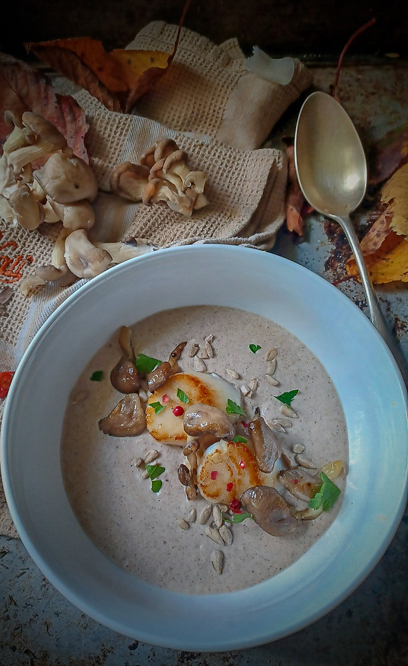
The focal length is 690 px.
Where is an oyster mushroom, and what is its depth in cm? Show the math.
Location: (67, 178)
Opposite edges: (35, 169), (97, 190)
Span in pixels = sqrt((97 - 35)**2 + (190 - 169)**2) = 65 px
Actual span ~ 3.4 cm
Depth = focal length * actual span / span in pixels = 690 * 3.4 / 65 = 36.1 cm
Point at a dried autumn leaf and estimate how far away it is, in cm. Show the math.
Location: (105, 69)
Opposite edges: (26, 48), (155, 81)
Span in pixels = sqrt((155 - 26)**2 + (81 - 48)**2) = 133 px
Actual span ~ 7.7 cm
Depth = focal length * actual span / span in pixels = 690 * 7.7 / 133 = 39.9 cm
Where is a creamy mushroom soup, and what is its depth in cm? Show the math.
Location: (167, 511)
Opposite edges: (119, 563), (291, 335)
Span in pixels = sqrt((291 - 119)**2 + (563 - 335)**2) = 286 px
Actual span ~ 14.8 cm
Depth = focal length * actual span / span in pixels = 690 * 14.8 / 286 = 35.7 cm
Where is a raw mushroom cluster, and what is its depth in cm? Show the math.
Location: (161, 179)
Opposite edges: (113, 170), (203, 188)
Span in pixels = sqrt((203 - 113)**2 + (188 - 170)**2) = 92 px
Actual span ~ 5.0 cm
Depth = focal length * actual span / span in pixels = 690 * 5.0 / 92 = 37.5 cm
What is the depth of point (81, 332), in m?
0.360
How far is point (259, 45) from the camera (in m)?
0.419
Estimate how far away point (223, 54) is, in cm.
39.9
